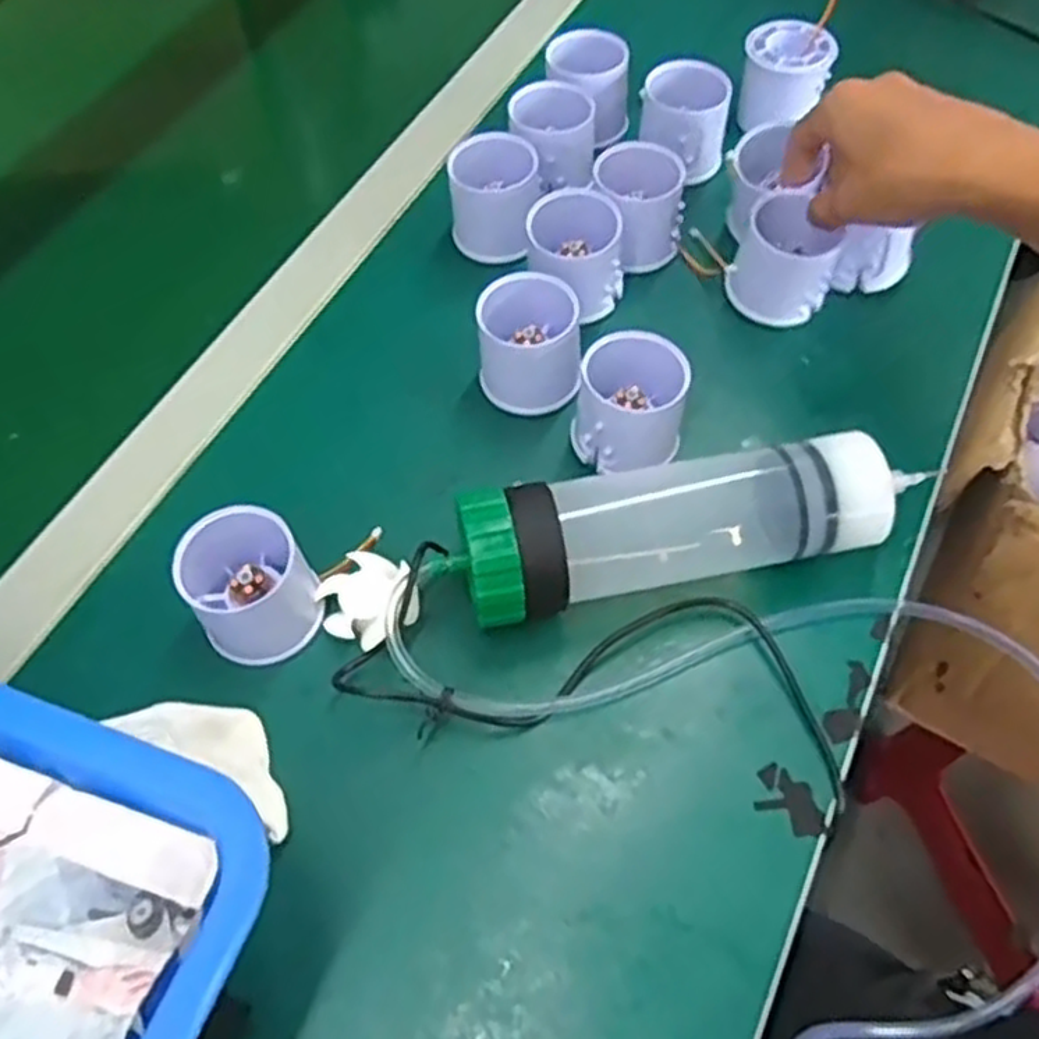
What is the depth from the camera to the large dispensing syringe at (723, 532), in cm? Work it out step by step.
Edges: (465, 566), (931, 473)
Actual size parallel to the image plane ≈ 21.7 cm
Size in the image = √((931 - 465)² + (566 - 473)²) = 475 px
Focal length ≈ 940 px
Depth = focal length × actual size / size in the image = 940 × 21.7 / 475 = 42.9 cm
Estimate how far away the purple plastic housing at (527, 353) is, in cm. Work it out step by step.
Edges: (527, 271), (527, 417)
Actual size parallel to the image plane ≈ 7.6 cm
Size in the image = 417 - 271 = 146 px
Depth = focal length × actual size / size in the image = 940 × 7.6 / 146 = 48.9 cm
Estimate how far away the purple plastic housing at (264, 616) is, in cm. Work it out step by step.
Edges: (205, 516), (294, 655)
Actual size parallel to the image plane ≈ 7.4 cm
Size in the image = √((294 - 205)² + (655 - 516)²) = 165 px
Depth = focal length × actual size / size in the image = 940 × 7.4 / 165 = 42.2 cm
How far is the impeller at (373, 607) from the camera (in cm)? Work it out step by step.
Edges: (315, 598), (419, 598)
Actual size parallel to the image plane ≈ 4.8 cm
Size in the image = 419 - 315 = 104 px
Depth = focal length × actual size / size in the image = 940 × 4.8 / 104 = 43.4 cm
